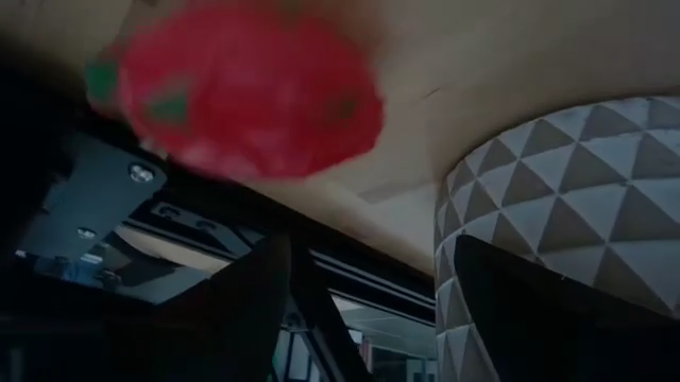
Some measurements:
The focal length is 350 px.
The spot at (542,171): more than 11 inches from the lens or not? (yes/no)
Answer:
no
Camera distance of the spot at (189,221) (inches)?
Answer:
7.4 inches
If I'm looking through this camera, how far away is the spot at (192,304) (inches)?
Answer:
2.5 inches
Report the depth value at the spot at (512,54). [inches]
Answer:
4.4 inches
